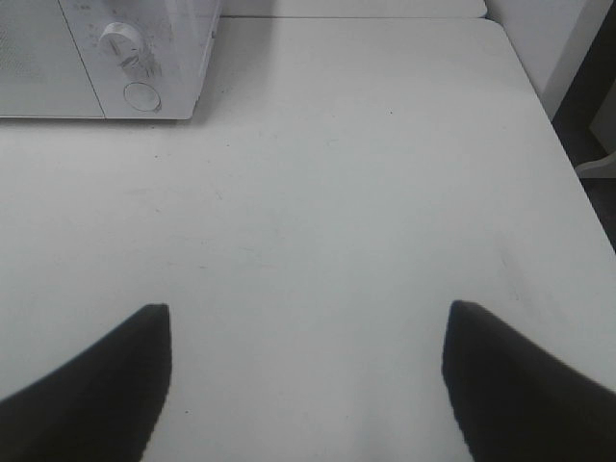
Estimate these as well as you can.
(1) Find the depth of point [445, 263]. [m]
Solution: 0.423 meters.
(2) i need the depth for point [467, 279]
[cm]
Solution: 41.3 centimeters.
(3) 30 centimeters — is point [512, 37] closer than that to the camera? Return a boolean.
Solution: False
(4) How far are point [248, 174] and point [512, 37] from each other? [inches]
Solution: 16.6 inches.
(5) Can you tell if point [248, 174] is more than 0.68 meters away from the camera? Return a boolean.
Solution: False
